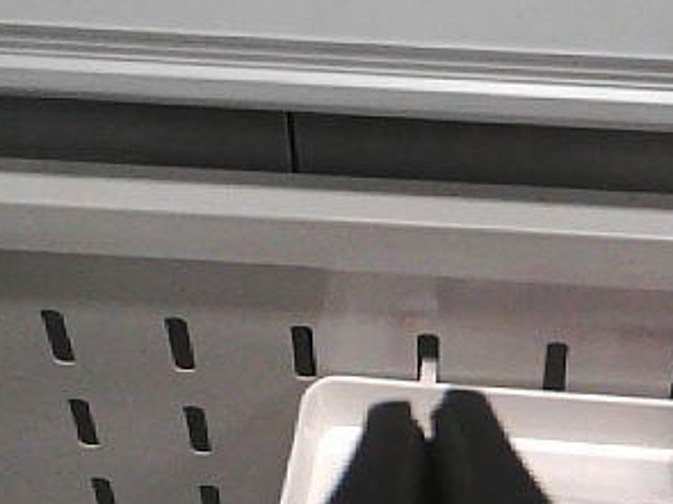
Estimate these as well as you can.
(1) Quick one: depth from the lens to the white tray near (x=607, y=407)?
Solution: about 35.6 centimeters
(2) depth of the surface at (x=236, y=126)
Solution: about 30.5 centimeters
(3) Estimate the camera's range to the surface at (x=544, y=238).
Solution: about 30.5 centimeters
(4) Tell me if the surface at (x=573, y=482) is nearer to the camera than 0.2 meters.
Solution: no
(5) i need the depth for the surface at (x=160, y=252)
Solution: about 32.8 centimeters
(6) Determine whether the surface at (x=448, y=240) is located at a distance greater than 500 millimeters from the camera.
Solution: no
